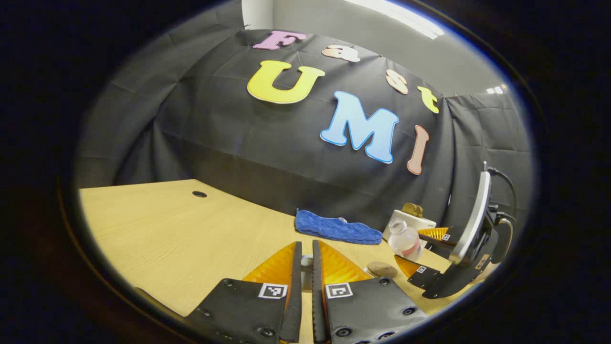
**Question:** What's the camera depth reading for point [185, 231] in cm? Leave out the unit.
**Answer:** 23.1

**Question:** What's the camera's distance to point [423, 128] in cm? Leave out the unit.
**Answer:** 71.0

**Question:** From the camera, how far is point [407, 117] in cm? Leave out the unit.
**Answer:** 70.9

